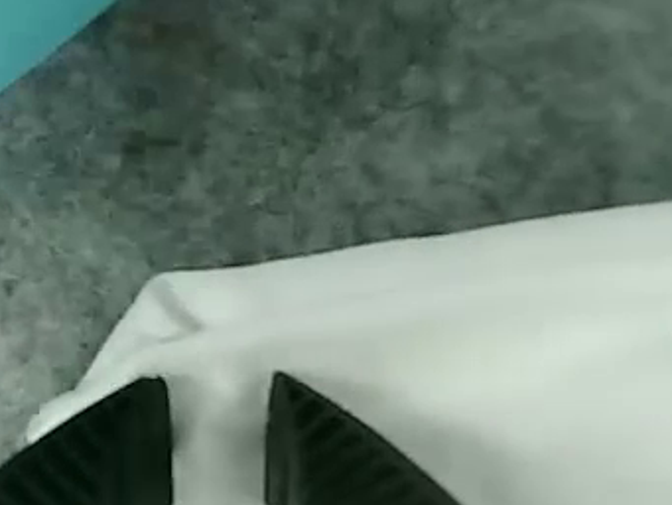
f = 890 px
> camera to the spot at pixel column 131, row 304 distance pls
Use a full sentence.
The range from the camera to the spot at pixel column 131, row 304 is 0.134 meters.
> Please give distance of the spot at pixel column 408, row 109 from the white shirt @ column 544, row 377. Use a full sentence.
The straight-line distance between the spot at pixel column 408, row 109 and the white shirt @ column 544, row 377 is 0.043 meters.
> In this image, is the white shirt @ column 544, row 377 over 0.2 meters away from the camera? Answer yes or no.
no
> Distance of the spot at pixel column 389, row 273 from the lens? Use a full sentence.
The range from the camera to the spot at pixel column 389, row 273 is 0.130 meters.
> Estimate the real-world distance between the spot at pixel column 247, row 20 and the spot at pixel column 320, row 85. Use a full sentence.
From the spot at pixel column 247, row 20 to the spot at pixel column 320, row 85 it is 0.014 meters.
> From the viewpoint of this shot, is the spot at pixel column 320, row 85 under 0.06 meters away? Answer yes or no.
no
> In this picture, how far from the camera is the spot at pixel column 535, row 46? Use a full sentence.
In camera coordinates, the spot at pixel column 535, row 46 has a depth of 0.133 meters.
